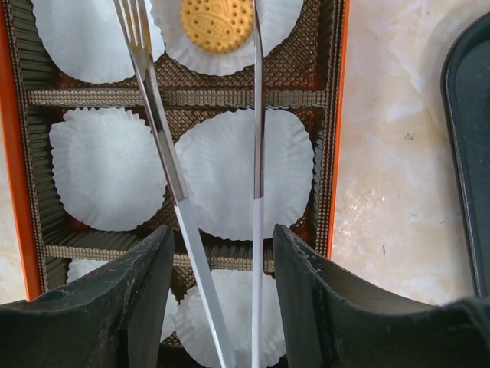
Pick the one closer to the gripper's fingertips: the patterned orange round cookie or the black tray at 470,176?
Answer:
The patterned orange round cookie
gripper needs to line up with the orange cardboard box at 13,153. which way should it move sideways, left or right?
Answer:
Left
In this photo, which way must the patterned orange round cookie travel vertically to reach the orange cardboard box at 13,153: up or down?
Answer:
Down
Would the fingertips overshoot the orange cardboard box at 13,153 if the gripper advanced 100 mm? Yes or no?
Answer:
Yes
